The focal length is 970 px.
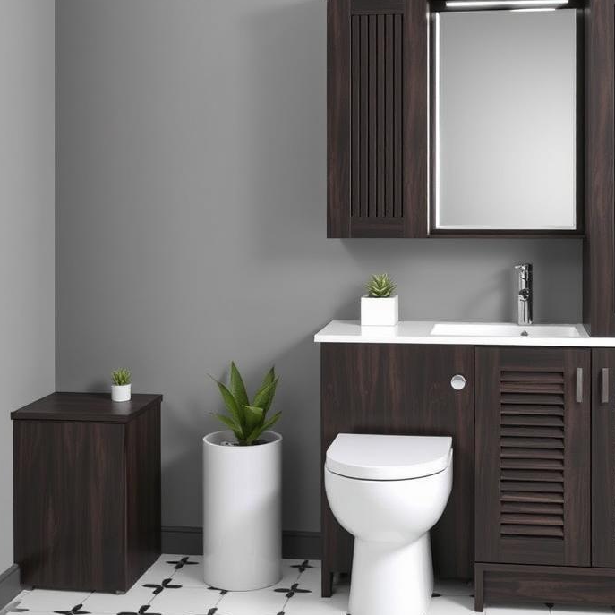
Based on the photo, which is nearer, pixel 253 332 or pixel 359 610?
pixel 359 610

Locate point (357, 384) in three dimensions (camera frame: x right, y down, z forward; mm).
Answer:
(157, 240, 3034)

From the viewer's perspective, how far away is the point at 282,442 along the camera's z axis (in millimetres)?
3438

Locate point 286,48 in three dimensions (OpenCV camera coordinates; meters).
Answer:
(-0.07, -0.91, 3.37)

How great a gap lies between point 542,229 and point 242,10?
4.24 feet

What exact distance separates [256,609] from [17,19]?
2.04m

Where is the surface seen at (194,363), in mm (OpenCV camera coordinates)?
(-404, 202, 3514)

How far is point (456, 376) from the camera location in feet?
9.75

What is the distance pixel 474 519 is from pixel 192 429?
110 centimetres

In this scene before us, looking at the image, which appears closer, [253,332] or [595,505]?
[595,505]

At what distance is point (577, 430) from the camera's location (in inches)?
114

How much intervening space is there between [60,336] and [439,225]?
4.72 ft

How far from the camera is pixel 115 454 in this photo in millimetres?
3112

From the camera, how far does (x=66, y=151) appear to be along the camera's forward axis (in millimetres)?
3524

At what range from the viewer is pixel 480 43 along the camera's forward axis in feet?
10.5

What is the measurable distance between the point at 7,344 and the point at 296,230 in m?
1.03

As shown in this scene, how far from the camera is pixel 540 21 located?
124 inches

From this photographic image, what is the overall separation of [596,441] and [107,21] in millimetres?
2205

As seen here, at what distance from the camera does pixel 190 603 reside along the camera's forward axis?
3.07m

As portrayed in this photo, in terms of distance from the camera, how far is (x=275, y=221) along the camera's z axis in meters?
3.43
